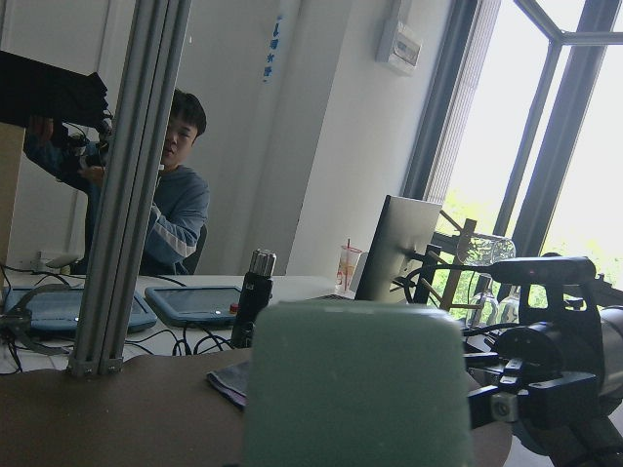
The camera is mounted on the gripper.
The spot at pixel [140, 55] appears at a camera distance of 577 millimeters.
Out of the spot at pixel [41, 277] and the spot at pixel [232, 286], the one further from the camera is the spot at pixel [232, 286].
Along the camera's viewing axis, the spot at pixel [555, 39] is 1336 millimeters out.
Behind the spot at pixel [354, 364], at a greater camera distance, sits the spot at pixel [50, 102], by 925 millimeters.
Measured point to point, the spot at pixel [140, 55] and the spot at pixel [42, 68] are 619 millimeters apart.
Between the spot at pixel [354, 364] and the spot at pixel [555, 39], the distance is 1522 millimeters.
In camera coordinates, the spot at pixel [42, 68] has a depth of 1031 millimeters.
